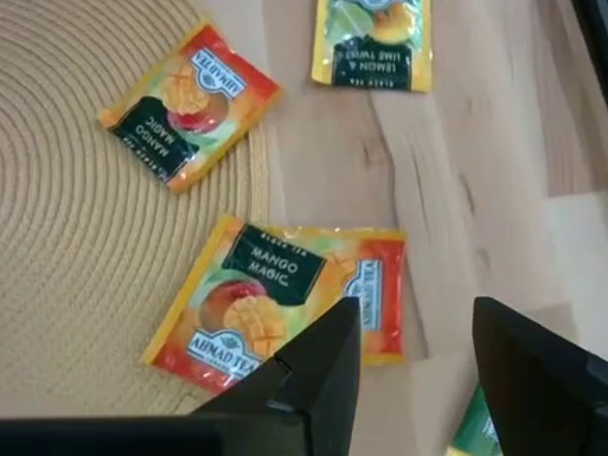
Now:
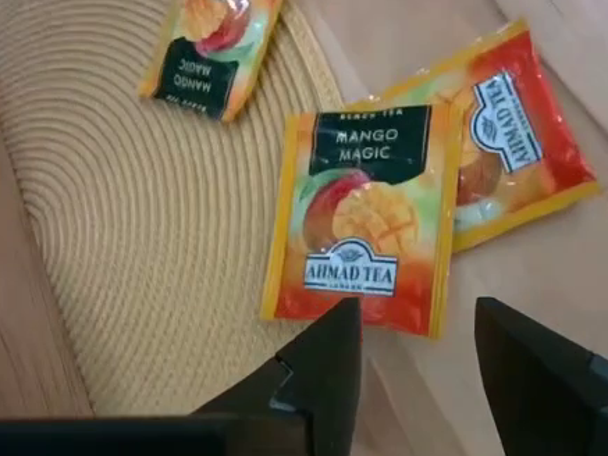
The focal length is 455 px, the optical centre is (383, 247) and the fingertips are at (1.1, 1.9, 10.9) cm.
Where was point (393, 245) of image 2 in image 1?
[263, 348]
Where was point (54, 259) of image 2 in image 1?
out of view
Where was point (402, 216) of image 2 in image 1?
[277, 330]
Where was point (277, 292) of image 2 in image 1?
[161, 346]
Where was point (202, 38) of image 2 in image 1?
[176, 112]
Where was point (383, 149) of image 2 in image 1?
[282, 276]
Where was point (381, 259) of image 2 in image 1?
[251, 355]
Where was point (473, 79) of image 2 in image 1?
[359, 255]
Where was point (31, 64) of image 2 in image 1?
out of view
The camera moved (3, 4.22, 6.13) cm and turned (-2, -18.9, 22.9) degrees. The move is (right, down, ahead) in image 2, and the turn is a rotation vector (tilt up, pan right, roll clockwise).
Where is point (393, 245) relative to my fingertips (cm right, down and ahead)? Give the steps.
Match in image 1: (263, 348)
Lens distortion: small
Without the rotation = (263, 348) rotated by (2, 18.9, -22.9) degrees = (456, 338)
Disparity in y = 338 - 245 = 93 px
Pixels from centre = 338 - 247 = 91 px
Depth = (focal length * move down - pixels from centre * move ahead) / disparity = (455 * 4.22 - 91 * 6.13) / 93 = (1920.1 - 557.83) / 93 = 1362.27 / 93 = 14.6 cm
Right of the camera = (x - centre x) * depth / focal length = (393 - 383) * 14.6 / 455 = 0.3 cm
Down from the camera = (y - centre y) * depth / focal length = (245 - 247) * 14.6 / 455 = -0.1 cm
Offset = (right, down, depth) - fingertips = (0.3, -0.1, 14.6) - (1.1, 1.9, 10.9) = (-0.8, -2.0, 3.7) cm
If I closed now, would that point be between the fingertips? no
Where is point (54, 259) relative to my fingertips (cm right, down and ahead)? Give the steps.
Match in image 1: out of view, so can't triangulate
Depth by eye ≈ 20.7 cm
Right of the camera = (x - centre x) * depth / focal length = (54 - 383) * 20.7 / 455 = -15.0 cm
Down from the camera = (y - centre y) * depth / focal length = (259 - 247) * 20.7 / 455 = 0.5 cm
Offset = (right, down, depth) - fingertips = (-15.0, 0.5, 20.7) - (1.1, 1.9, 10.9) = (-16.1, -1.4, 9.8) cm
If I closed now, would that point be between the fingertips? no
